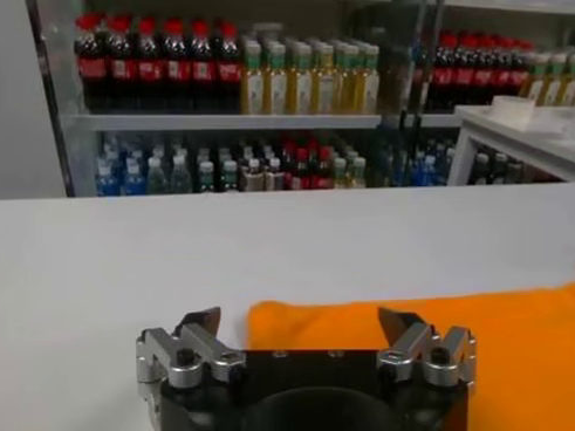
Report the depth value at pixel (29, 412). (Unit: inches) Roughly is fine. About 8 in
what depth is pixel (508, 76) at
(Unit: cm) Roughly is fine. About 129 cm
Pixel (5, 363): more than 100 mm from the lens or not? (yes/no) Yes
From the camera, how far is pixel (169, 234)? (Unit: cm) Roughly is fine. About 37 cm
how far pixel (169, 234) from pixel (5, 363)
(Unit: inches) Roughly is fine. About 7 in
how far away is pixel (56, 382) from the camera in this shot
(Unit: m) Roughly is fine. About 0.22 m
